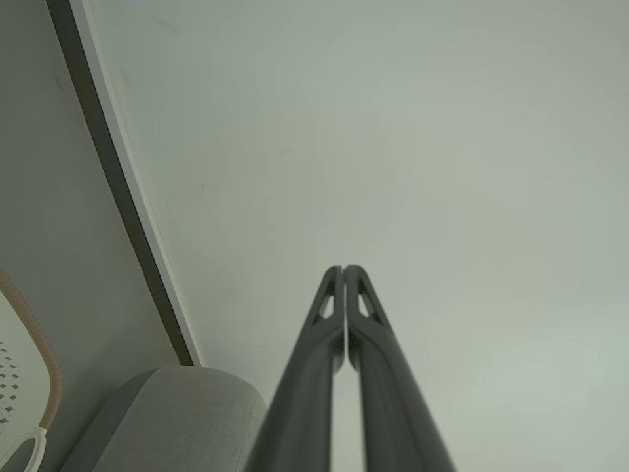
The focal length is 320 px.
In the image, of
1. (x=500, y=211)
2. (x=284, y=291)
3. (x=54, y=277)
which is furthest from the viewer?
(x=284, y=291)

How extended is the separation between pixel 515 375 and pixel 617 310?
12.73 inches

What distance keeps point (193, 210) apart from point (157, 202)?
7.9 centimetres

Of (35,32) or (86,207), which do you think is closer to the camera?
(35,32)

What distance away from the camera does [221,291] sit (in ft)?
2.697

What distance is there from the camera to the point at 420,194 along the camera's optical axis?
63.8cm

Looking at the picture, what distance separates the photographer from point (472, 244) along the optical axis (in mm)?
681

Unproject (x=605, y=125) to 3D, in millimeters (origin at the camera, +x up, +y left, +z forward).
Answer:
(202, -526, 532)

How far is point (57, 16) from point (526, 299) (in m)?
1.100

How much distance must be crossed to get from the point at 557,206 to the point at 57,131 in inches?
37.61

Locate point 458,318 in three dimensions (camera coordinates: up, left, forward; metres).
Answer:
(-0.212, -0.371, 0.789)

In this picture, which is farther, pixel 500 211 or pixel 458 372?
pixel 458 372

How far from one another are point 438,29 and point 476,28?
59 mm

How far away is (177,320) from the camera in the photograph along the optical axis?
0.879 metres

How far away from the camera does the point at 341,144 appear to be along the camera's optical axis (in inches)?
23.89

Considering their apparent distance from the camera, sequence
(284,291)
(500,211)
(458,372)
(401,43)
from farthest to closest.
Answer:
(458,372)
(284,291)
(500,211)
(401,43)

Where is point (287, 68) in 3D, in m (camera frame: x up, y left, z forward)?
(0.283, 0.044, 0.553)

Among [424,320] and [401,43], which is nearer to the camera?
[401,43]

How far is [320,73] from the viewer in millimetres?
551

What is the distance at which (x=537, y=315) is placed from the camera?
2.481ft

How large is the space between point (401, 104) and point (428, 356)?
2.201 ft

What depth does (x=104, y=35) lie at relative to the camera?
558mm

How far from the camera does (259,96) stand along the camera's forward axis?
0.580 meters
